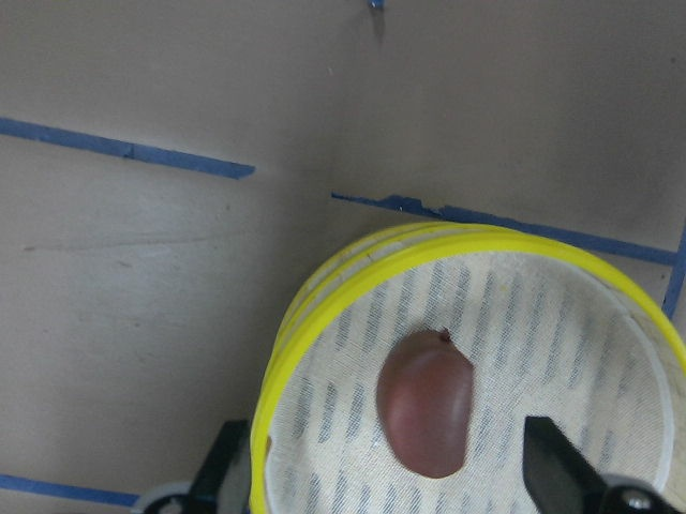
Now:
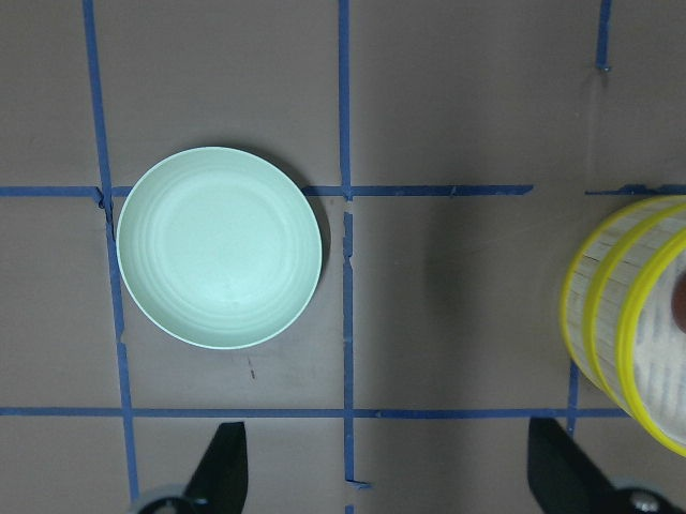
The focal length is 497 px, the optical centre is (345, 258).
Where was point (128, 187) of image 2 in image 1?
out of view
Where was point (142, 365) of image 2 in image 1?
out of view
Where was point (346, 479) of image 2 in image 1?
out of view
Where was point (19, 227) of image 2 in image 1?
out of view
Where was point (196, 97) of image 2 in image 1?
out of view
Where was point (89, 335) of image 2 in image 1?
out of view
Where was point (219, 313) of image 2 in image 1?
out of view
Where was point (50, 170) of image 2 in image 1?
out of view
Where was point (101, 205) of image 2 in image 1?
out of view
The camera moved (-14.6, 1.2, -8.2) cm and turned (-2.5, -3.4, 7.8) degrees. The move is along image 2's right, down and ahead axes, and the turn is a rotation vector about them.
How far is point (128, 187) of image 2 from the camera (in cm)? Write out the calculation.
In image 1: out of view, so can't triangulate
Depth ≈ 50.2 cm
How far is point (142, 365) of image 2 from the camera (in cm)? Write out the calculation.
In image 1: out of view, so can't triangulate
Depth ≈ 53.6 cm
